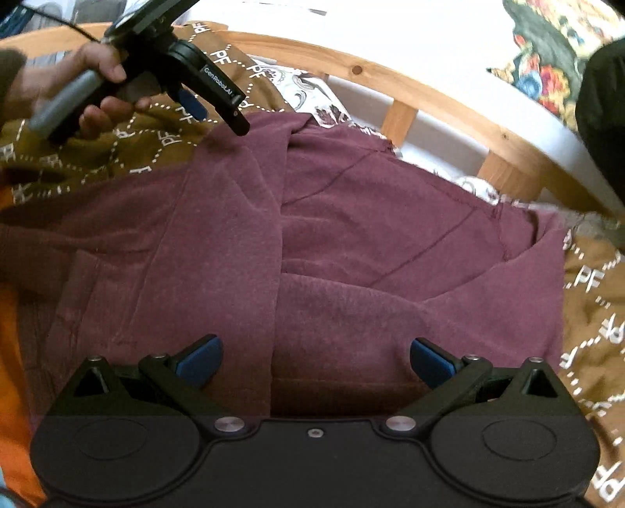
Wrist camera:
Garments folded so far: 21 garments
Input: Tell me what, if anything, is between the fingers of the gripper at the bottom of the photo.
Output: The gripper at the bottom is open and isn't gripping anything.
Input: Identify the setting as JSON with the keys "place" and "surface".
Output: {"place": "bedroom or sleeping area", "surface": "bed with patterned bedding"}
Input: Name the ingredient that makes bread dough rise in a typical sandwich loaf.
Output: Yeast.
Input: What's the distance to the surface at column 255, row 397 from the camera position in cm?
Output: 13.0
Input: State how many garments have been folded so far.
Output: 21 garments have been folded so far.
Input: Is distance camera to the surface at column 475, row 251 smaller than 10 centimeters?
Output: no
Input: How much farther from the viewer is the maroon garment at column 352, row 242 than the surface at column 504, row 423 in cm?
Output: 21.6
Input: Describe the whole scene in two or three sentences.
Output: A maroon garment lies partly folded on a bed with brown, white-patterned bedding and a curved wooden rail behind it. A black gripper with blue pads fills the bottom of the view, and a hand holds another dark handheld device at the upper left. Some orange fabric shows along the left edge, and a colorful patterned piece is visible at the upper right.
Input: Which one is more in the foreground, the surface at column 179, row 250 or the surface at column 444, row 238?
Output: surface at column 179, row 250
